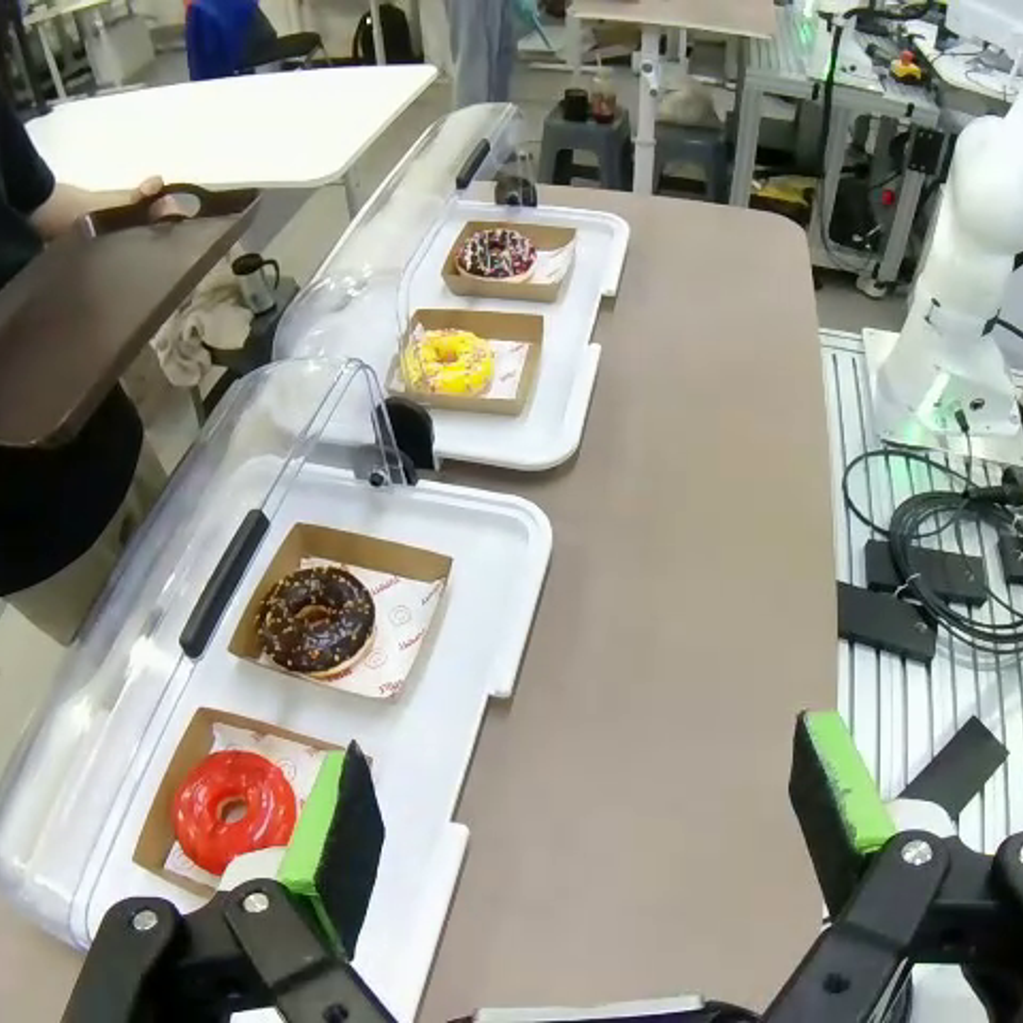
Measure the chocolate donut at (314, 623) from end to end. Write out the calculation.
True size ≈ 9.0 cm
Edges: (258, 622), (374, 622)
Apparent size = 374 - 258 = 116 px
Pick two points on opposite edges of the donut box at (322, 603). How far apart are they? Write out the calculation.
True size ≈ 14.4 cm
Edges: (257, 586), (430, 632)
Apparent size = √((430 - 257)² + (632 - 586)²) = 179 px
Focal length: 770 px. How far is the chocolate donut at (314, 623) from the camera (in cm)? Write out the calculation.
Distance = focal length × true size / apparent size = 770 × 9.0 / 116 = 59.7 cm
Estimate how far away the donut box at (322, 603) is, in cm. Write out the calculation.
Distance = focal length × true size / apparent size = 770 × 14.4 / 179 = 61.9 cm
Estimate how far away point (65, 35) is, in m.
3.861
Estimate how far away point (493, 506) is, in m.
0.645
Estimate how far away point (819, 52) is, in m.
1.867
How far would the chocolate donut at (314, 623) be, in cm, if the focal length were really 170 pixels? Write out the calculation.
Distance = focal length × true size / apparent size = 170 × 9.0 / 116 = 13.2 cm
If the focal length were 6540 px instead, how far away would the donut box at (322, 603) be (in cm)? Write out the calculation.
Distance = focal length × true size / apparent size = 6540 × 14.4 / 179 = 526.1 cm
